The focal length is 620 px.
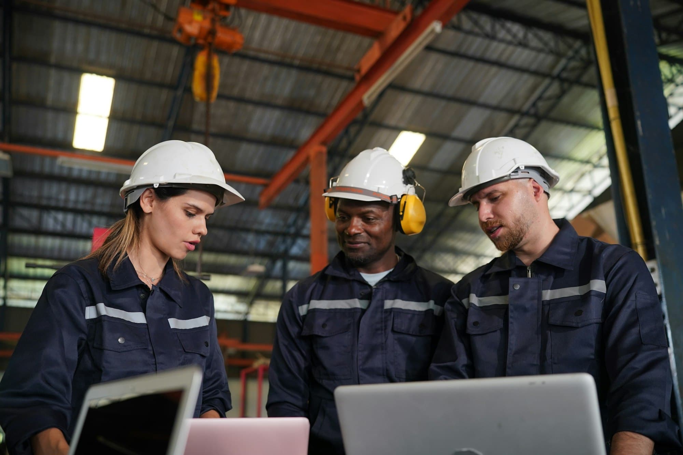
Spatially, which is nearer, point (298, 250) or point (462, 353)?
point (462, 353)

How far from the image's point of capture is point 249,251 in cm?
1980

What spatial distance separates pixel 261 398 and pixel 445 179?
8619mm

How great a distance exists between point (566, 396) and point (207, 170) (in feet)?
6.45

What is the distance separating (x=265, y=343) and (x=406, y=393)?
21.9 metres

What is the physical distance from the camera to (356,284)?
349 centimetres

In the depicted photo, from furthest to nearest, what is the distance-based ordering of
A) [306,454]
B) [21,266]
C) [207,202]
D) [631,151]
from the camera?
[21,266] > [631,151] > [207,202] > [306,454]

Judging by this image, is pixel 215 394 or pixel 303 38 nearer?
pixel 215 394

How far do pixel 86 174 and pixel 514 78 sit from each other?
1097 cm

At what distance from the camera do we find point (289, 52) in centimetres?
1248

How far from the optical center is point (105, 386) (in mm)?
1493

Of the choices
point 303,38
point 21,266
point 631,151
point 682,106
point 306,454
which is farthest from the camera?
point 21,266

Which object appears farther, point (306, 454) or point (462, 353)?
point (462, 353)

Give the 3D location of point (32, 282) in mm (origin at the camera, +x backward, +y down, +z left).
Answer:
(-20000, 1782, 10020)

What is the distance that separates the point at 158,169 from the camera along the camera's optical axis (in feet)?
8.96

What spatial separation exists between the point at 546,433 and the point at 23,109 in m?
14.6

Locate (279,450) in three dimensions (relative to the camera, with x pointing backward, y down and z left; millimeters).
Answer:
(-1735, 628, 174)

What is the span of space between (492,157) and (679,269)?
178 centimetres

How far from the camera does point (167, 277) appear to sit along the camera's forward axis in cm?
275

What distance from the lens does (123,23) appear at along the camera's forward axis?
977 cm

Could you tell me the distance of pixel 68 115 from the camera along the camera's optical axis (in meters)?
13.6

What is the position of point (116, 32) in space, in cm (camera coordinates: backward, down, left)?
(-1186, -375, 433)

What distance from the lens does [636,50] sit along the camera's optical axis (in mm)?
4430
